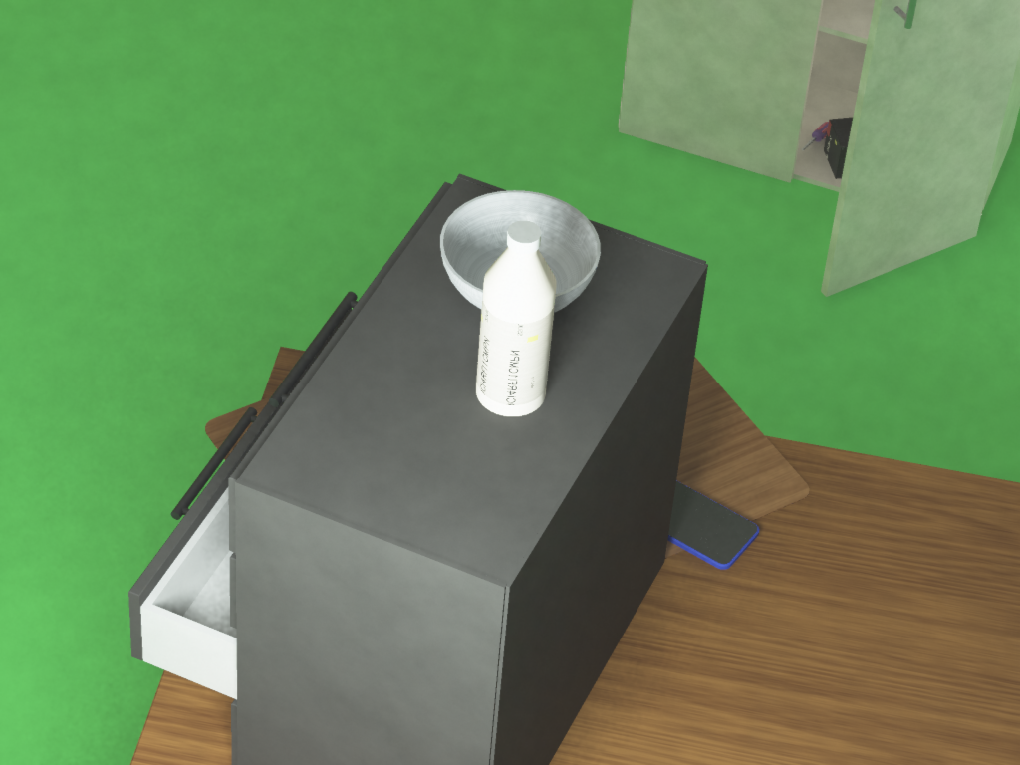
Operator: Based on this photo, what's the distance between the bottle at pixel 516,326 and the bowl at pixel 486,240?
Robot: 0.24 m.
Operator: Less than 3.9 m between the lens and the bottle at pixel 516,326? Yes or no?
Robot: Yes.
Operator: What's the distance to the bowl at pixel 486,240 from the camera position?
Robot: 2.94 m.
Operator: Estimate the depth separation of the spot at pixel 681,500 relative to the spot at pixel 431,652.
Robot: 0.57 m.
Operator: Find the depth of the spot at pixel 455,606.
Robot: 2.70 m.
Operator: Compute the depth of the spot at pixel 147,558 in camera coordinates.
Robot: 4.08 m.
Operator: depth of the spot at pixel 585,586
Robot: 2.95 m.
